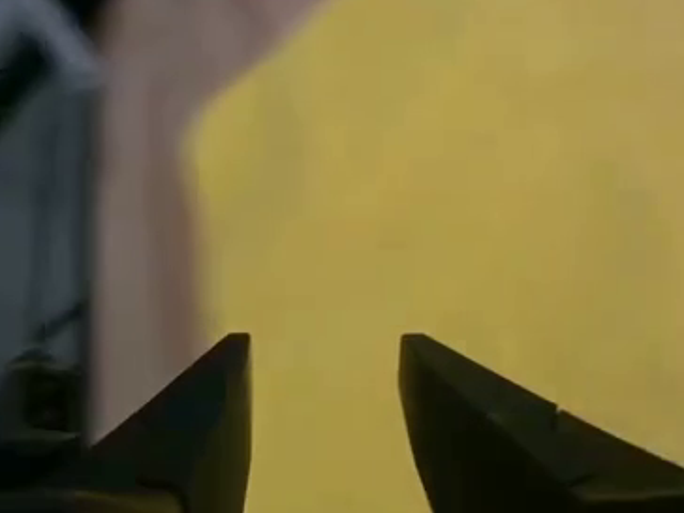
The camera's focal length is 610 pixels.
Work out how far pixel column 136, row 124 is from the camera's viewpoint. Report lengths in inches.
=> About 17.9in from the camera.
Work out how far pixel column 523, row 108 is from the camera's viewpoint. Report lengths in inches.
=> About 9.7in from the camera.
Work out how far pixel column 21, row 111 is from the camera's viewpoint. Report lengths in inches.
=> About 25.6in from the camera.
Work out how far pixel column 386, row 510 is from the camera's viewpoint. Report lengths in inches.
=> About 8.9in from the camera.
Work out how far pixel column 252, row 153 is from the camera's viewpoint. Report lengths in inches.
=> About 13.7in from the camera.
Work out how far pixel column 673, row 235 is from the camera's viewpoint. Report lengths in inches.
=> About 7.8in from the camera.
